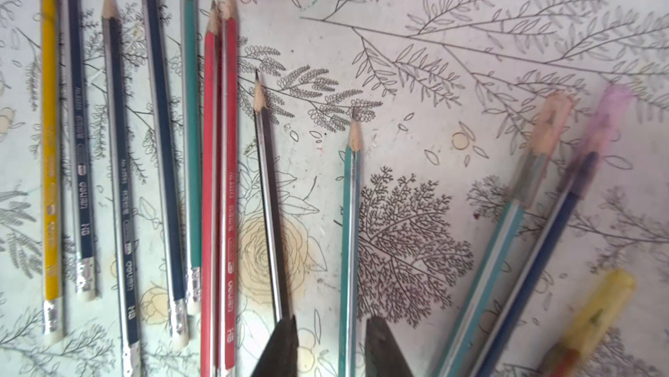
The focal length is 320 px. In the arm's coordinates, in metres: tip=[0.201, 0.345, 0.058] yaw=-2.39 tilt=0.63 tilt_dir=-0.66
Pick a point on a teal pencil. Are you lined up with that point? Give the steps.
Teal pencil: at (349, 249)
Spot straight below the gripper: (342, 301)
Gap right in the picture ≈ 0.003 m
Gap up in the picture ≈ 0.022 m
Picture right, in the arm's axes = (cos(yaw), sin(yaw)) = (cos(-2.39), sin(-2.39)) = (-0.731, -0.683)
Picture up, in the arm's axes = (-sin(yaw), cos(yaw)) = (0.683, -0.731)
Move = gap right * picture right + gap up * picture up = 0.003 * (-0.731, -0.683) + 0.022 * (0.683, -0.731) = (0.013, -0.018) m
New position = tip + move = (0.201, 0.345) + (0.013, -0.018) = (0.214, 0.327) m
Distance to move = sqrt(0.013^2 + (-0.018)^2) = 0.022 m
Lined up (within 0.02 m)? 0.022 >= 0.02, so no
